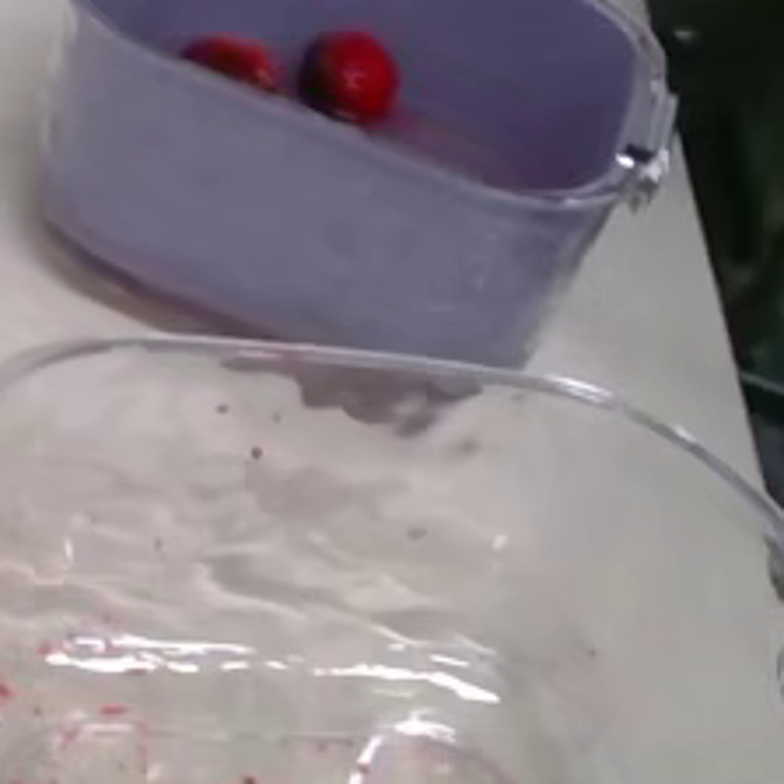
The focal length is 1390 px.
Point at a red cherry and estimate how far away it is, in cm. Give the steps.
Pixel: (348, 82)
Endpoints: (302, 78), (397, 78)
Apparent size = 397 - 302 = 95 px
Actual size ≈ 3.0 cm
Depth = focal length × actual size / apparent size = 1390 × 3.0 / 95 = 43.9 cm
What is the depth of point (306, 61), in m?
0.440
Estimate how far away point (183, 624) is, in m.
0.283
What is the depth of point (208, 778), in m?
0.259
